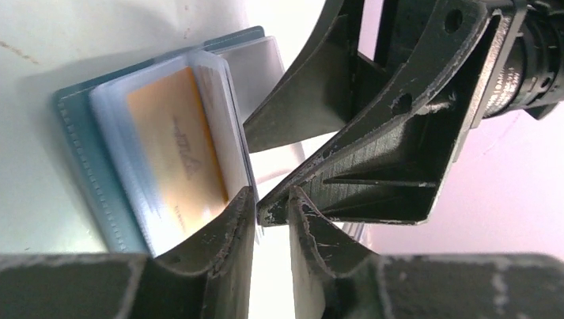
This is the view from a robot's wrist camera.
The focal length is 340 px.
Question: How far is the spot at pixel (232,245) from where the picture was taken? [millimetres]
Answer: 83 mm

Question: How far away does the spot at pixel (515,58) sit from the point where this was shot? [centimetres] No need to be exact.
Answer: 16 cm

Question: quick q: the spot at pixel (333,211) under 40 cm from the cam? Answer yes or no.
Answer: yes

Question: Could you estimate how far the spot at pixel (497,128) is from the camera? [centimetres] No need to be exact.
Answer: 63 cm

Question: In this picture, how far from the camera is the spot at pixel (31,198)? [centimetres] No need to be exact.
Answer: 11 cm

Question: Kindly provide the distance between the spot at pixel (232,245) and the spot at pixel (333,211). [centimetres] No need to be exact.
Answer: 9 cm

